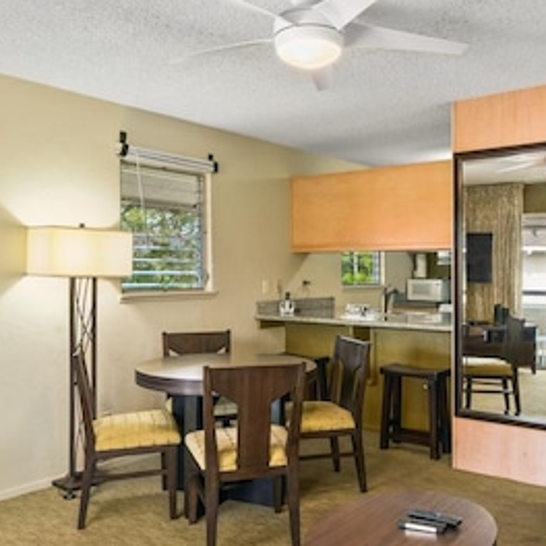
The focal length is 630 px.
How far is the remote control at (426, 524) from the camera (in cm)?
201.2
